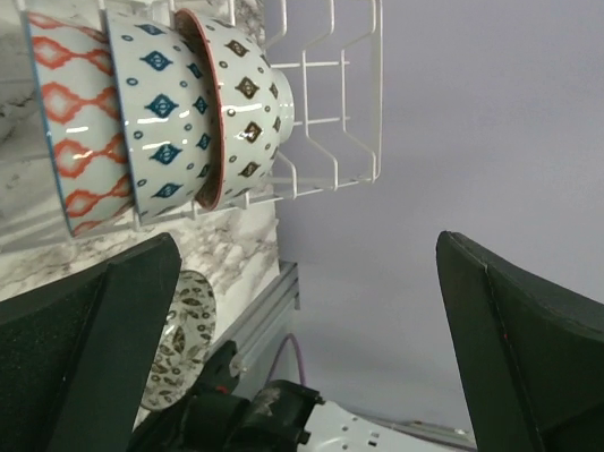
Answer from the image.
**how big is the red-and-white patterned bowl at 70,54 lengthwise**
9.6 cm

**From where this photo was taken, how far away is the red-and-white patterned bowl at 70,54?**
19.1 cm

